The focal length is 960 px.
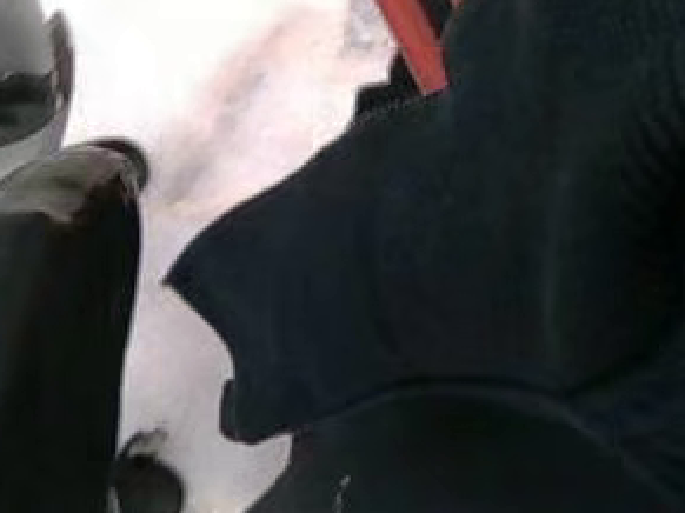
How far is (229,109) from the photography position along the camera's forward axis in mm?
897

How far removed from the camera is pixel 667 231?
8.6 centimetres

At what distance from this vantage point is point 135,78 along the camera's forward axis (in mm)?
900

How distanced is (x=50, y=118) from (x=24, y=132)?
1.9cm

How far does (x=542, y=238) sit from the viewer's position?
0.309 feet

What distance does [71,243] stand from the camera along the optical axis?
0.236ft

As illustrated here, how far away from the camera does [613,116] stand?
0.266 ft

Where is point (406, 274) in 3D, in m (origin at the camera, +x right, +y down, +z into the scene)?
(0.009, 0.002, 0.131)

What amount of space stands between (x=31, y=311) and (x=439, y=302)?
66 mm

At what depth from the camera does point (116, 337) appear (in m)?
0.082

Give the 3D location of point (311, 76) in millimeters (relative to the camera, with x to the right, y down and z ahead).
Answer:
(-31, -174, 908)

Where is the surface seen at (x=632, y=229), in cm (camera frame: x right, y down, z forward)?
(2.6, -0.2, 8.6)

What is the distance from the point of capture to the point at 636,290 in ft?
0.298

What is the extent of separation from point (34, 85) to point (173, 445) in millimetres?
420

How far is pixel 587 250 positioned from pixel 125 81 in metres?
0.859

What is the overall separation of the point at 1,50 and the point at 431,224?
1.234ft

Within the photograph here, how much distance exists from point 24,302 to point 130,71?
87.7 cm

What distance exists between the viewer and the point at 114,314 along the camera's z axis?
0.081 m
